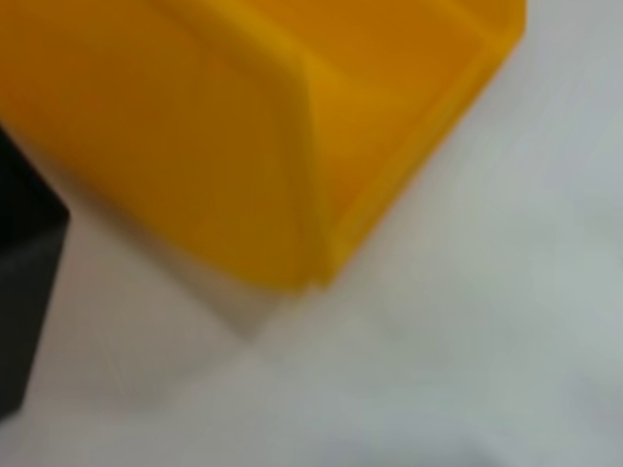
How far off is point (220, 31) from whoever took this picture? (Unit: millimetres)
262 millimetres.
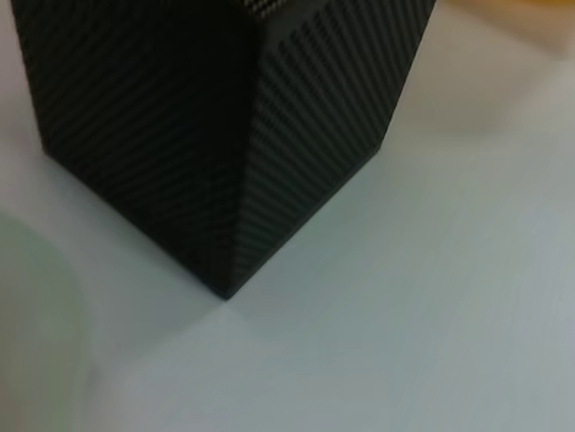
How far off is point (291, 315) from whoever took this picture? (Unit: millimetres)
239 millimetres.
